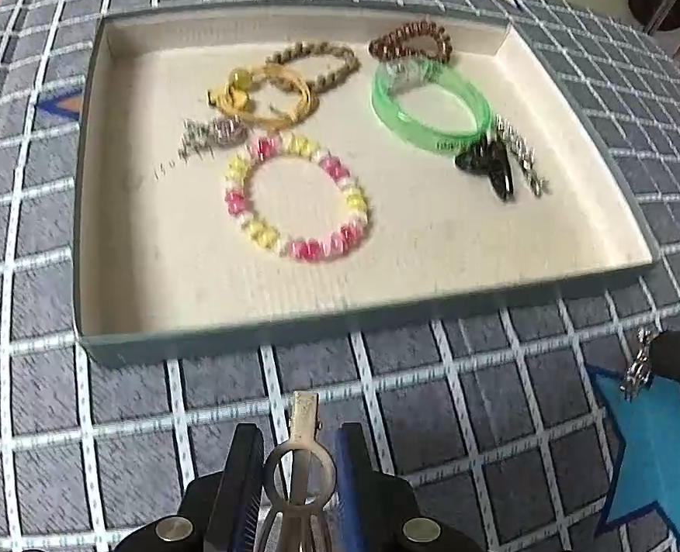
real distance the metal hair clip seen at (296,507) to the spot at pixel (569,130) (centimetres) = 29
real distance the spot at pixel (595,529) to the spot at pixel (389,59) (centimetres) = 30
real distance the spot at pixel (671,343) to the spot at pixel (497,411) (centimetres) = 9
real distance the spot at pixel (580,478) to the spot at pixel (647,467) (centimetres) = 5
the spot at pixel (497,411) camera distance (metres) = 0.21
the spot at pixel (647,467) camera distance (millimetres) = 209
